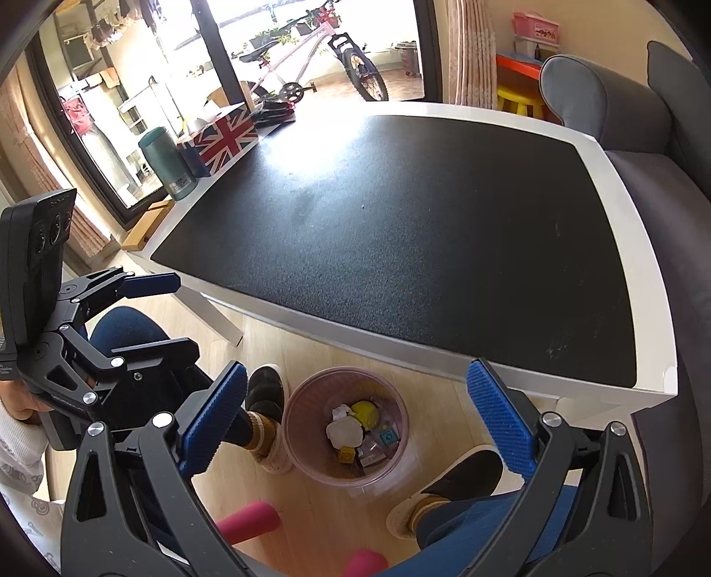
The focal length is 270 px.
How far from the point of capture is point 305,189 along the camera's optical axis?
0.355 meters

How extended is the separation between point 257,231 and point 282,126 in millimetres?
376

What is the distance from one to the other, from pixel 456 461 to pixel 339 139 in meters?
0.684

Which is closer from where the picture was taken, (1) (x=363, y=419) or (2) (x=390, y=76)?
(1) (x=363, y=419)

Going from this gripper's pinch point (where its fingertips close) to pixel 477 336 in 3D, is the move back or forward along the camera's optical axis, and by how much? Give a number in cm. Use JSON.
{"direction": "forward", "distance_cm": 6.8}

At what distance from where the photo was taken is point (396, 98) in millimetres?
1630

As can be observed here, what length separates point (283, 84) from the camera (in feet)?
4.205

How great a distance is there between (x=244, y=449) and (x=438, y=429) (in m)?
0.484

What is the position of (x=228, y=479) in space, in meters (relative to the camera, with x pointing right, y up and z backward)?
(-0.330, -0.499, -0.529)

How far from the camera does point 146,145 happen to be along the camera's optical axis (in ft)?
1.095

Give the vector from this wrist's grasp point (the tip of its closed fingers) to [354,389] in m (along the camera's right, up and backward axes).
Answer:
(-0.003, -0.177, -0.427)

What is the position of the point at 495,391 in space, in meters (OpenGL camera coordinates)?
(0.051, -0.038, -0.085)

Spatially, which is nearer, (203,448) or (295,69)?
(203,448)

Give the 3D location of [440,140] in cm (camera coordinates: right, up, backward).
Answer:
(13.5, 23.5, -37.5)

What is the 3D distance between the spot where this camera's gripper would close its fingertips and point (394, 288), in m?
0.119

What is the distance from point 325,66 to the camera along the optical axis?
2170 millimetres

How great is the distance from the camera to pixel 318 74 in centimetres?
221.5

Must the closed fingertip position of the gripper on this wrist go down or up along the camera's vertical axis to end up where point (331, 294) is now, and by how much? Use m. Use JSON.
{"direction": "up", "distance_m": 0.032}

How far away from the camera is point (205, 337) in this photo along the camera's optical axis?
80.4cm

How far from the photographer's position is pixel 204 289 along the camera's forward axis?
30.3cm

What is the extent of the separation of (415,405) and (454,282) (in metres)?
0.452

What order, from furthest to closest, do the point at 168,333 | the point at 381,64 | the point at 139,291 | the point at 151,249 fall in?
the point at 381,64
the point at 168,333
the point at 151,249
the point at 139,291

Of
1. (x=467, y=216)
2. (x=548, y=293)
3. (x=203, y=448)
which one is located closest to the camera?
(x=203, y=448)

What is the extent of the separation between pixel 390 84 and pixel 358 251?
2.391m

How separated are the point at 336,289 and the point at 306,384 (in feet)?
0.875

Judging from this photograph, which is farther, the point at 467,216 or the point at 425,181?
the point at 425,181

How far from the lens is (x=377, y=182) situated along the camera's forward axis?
0.332 metres
